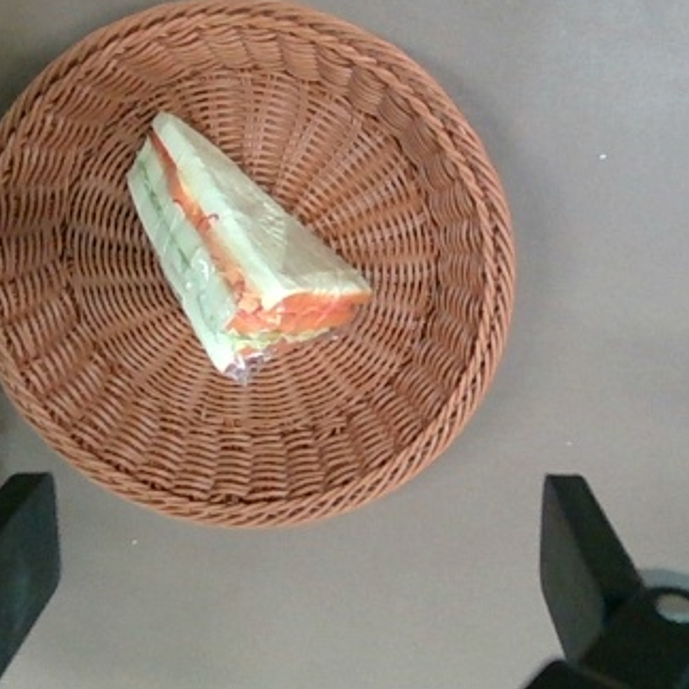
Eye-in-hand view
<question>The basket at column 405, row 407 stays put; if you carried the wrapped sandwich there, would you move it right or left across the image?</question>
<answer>right</answer>
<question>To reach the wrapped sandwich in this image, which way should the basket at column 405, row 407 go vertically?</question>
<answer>up</answer>
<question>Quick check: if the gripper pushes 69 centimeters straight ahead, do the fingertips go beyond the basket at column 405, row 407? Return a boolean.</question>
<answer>true</answer>
